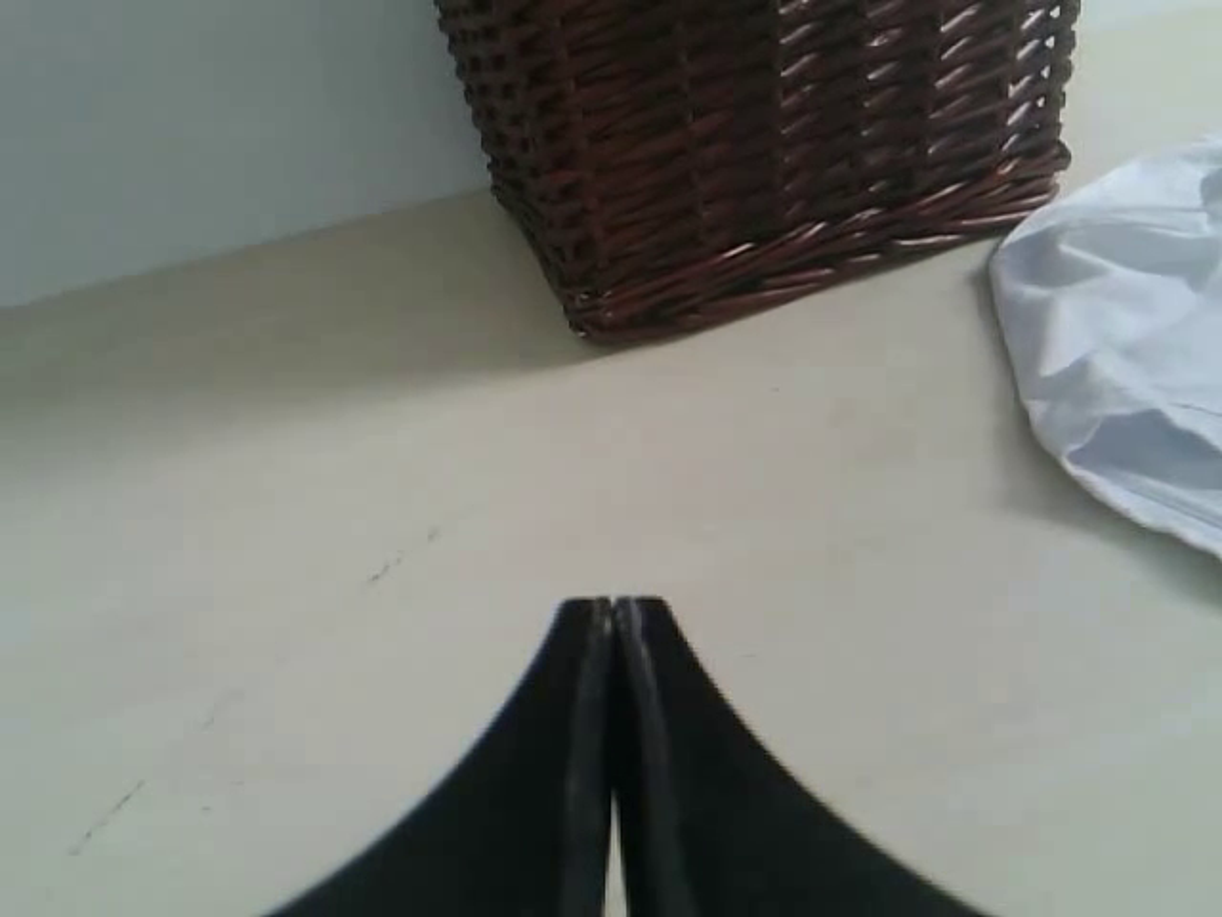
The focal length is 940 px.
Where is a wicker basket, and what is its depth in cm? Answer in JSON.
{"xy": [707, 161], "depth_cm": 42.1}
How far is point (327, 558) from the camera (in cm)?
38.3
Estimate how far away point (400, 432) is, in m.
0.445
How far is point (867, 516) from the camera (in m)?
0.355
